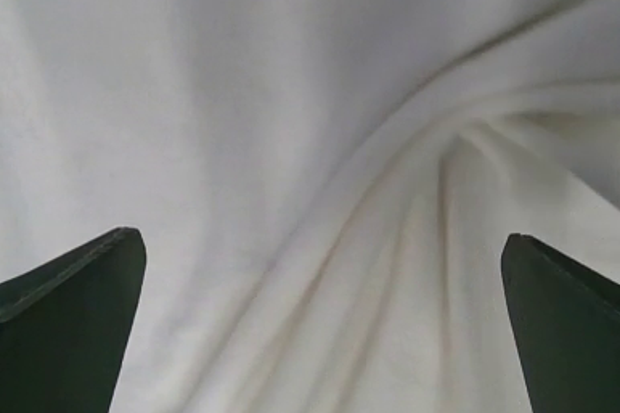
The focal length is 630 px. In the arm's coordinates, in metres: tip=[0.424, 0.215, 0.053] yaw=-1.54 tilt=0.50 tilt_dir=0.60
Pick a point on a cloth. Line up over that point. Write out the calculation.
Cloth: at (336, 36)
Where the gripper would land: (356, 176)
Gap right in the image: about -0.006 m
Gap up in the image: about 0.040 m
Image right, in the arm's axes = (cos(yaw), sin(yaw)) = (cos(-1.54), sin(-1.54)) = (0.031, -1.000)
Image up, in the arm's axes = (-sin(yaw), cos(yaw)) = (1.000, 0.031)
Move = gap right * image right + gap up * image up = -0.006 * (0.031, -1.000) + 0.040 * (1.000, 0.031) = (0.040, 0.007) m
Target = tip + move = (0.424, 0.215) + (0.040, 0.007) = (0.464, 0.222) m
Length of the move = sqrt(0.040^2 + 0.007^2) = 0.041 m
Lined up already (within 0.02 m)? 0.041 >= 0.02, so no
